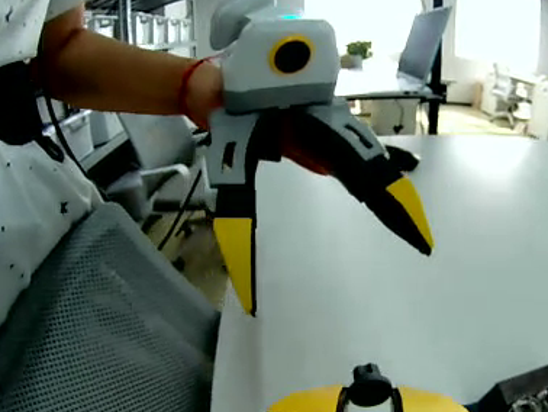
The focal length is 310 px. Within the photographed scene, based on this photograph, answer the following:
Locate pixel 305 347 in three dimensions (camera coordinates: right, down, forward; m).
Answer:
(0.023, 0.124, 0.252)

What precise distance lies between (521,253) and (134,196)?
1.915m

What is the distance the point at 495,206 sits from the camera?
384 millimetres

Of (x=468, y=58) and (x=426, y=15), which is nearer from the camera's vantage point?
(x=426, y=15)

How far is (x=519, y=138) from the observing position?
25.43 inches

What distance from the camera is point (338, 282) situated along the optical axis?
31.5 centimetres

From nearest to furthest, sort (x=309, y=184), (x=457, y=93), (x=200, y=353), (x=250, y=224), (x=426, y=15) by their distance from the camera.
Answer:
1. (x=250, y=224)
2. (x=200, y=353)
3. (x=309, y=184)
4. (x=426, y=15)
5. (x=457, y=93)

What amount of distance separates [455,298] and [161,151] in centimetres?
150.6

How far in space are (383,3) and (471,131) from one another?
2124mm

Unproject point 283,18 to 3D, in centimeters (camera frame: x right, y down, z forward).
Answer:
(-0.2, -11.4, 16.4)

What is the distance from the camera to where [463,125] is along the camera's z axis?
3.305m

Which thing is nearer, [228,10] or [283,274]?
[228,10]

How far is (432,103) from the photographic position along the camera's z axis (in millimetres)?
817

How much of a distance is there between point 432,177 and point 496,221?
0.158m

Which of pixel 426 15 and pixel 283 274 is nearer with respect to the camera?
pixel 283 274

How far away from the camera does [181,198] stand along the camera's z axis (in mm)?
1397

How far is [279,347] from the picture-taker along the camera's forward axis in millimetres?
258

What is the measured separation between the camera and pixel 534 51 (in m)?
3.208

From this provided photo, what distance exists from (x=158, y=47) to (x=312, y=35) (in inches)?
93.36

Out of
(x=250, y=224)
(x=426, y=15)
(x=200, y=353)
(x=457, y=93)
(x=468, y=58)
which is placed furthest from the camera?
(x=457, y=93)

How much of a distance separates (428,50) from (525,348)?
78.3cm

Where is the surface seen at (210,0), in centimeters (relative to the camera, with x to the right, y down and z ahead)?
(-106.7, -275.7, 349.2)

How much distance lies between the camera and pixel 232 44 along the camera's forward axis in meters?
0.173
